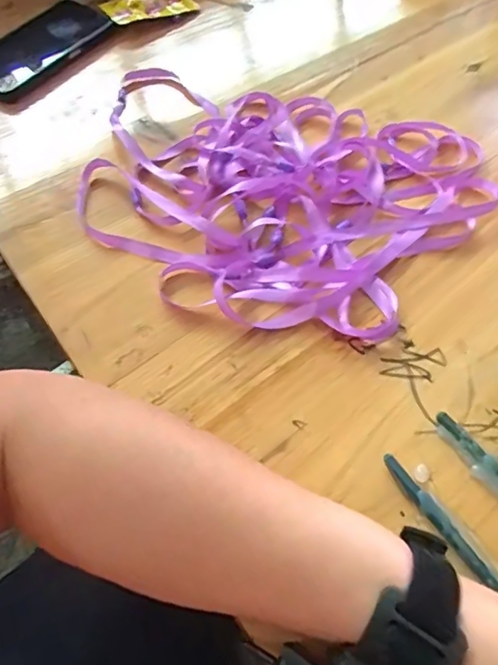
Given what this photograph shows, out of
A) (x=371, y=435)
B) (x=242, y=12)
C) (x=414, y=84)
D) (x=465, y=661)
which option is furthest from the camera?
(x=242, y=12)

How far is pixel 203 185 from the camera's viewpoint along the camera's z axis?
1.354 feet

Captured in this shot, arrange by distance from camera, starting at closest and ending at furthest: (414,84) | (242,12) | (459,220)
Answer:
(459,220), (414,84), (242,12)

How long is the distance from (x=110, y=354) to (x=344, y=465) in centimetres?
16.5

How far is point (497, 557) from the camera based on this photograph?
0.31 metres

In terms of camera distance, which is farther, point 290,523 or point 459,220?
point 459,220

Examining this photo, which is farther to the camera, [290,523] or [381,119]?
[381,119]

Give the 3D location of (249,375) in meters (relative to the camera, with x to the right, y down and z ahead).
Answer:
(0.000, 0.026, 0.356)

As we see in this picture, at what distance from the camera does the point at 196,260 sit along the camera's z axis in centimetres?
39.0

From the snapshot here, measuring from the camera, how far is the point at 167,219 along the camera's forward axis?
0.41m

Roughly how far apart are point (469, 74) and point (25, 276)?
49.7 cm

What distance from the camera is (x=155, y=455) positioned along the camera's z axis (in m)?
0.26

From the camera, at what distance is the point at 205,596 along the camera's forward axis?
0.27 m

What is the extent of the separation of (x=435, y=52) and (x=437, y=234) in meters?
0.28

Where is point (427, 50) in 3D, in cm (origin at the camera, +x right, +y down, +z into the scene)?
(20.4, -32.2, 55.8)

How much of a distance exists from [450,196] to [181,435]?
311 millimetres

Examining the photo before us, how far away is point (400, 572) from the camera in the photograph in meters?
0.23

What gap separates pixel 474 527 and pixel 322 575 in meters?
0.13

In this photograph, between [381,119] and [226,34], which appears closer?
[381,119]

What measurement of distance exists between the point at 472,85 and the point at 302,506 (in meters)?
0.49

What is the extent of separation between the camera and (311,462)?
332 mm

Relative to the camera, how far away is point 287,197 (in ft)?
1.39

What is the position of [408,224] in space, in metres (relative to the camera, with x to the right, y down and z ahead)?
(0.130, -0.089, 0.418)
